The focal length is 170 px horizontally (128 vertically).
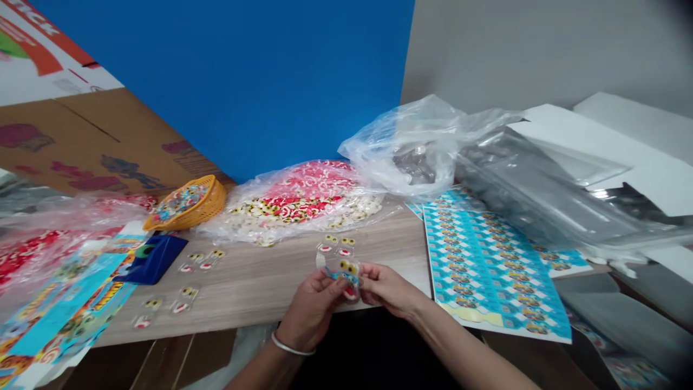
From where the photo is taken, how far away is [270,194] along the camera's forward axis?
1.936 feet

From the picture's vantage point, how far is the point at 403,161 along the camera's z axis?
24.13 inches

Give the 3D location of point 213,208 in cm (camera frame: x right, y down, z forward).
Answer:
(-39.4, 5.6, 52.1)

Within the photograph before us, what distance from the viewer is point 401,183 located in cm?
47.5

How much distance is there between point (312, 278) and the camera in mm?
287

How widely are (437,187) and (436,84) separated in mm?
864

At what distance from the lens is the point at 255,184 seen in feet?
1.876

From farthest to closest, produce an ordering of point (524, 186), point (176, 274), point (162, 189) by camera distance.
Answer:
point (162, 189) > point (176, 274) > point (524, 186)

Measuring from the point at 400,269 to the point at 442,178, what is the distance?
36.6 centimetres

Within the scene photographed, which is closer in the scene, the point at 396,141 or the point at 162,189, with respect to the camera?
the point at 396,141

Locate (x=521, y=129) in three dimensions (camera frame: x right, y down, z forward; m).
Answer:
(0.545, -0.260, 0.508)

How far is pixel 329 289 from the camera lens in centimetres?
24.8

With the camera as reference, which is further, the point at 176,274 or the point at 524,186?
the point at 176,274

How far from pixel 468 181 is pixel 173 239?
3.139 feet

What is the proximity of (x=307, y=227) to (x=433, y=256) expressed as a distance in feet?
1.113

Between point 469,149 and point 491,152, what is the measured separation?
6.2 cm

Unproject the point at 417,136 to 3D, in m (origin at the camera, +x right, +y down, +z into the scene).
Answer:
(0.238, -0.238, 0.525)

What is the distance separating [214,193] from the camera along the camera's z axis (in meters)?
0.531

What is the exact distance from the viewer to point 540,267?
375 mm

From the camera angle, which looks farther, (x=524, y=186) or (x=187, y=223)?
(x=187, y=223)

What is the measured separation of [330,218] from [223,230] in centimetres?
32.6

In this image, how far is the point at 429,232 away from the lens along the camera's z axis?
1.502 feet

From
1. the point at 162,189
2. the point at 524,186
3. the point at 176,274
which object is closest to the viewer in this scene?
the point at 524,186
